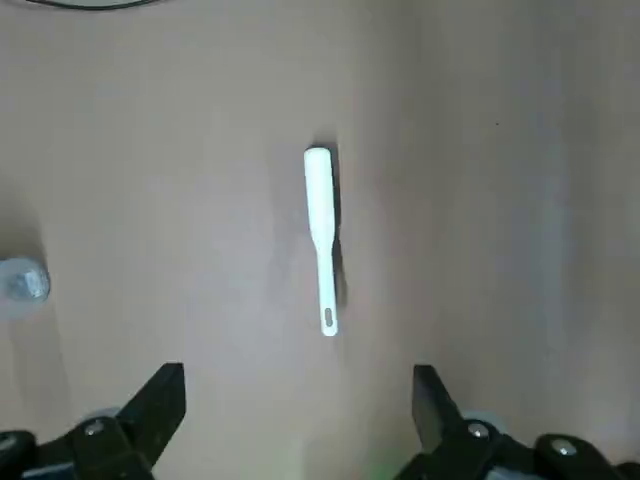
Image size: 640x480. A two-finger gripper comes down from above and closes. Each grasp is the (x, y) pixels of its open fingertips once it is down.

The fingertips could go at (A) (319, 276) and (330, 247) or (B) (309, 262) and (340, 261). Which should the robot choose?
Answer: B

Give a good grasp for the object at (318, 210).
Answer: [[306, 238], [340, 236]]

